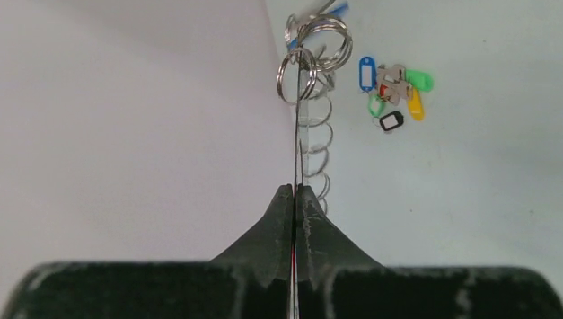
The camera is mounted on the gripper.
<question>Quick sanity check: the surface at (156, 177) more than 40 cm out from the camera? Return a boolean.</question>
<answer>True</answer>
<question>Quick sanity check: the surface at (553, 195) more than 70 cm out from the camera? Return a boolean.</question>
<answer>False</answer>
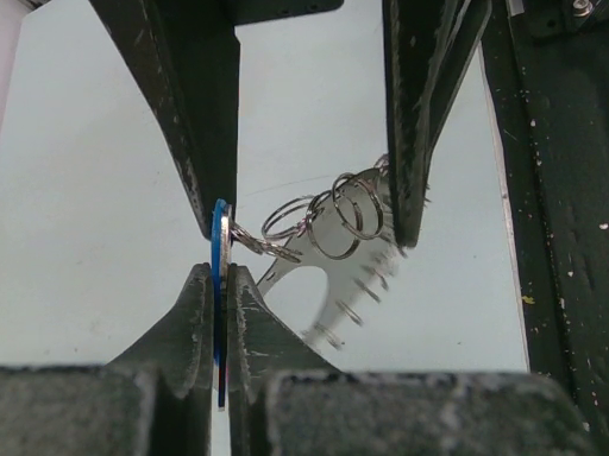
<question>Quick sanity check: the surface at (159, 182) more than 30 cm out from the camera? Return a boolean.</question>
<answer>True</answer>
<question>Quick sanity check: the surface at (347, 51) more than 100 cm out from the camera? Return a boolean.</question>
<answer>False</answer>
